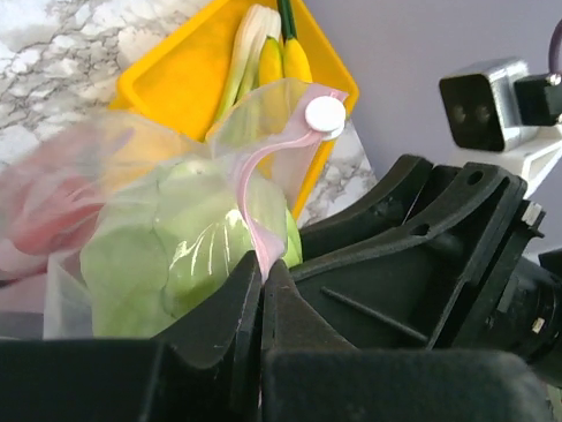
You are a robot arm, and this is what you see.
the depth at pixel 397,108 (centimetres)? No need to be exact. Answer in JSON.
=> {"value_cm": 80}
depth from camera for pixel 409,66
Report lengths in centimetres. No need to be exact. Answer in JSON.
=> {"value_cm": 76}
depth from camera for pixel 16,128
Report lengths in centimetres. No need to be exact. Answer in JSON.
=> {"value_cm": 39}
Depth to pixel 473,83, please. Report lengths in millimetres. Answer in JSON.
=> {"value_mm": 215}
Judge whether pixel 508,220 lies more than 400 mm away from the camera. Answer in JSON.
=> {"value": false}
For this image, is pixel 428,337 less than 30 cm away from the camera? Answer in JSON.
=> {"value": true}
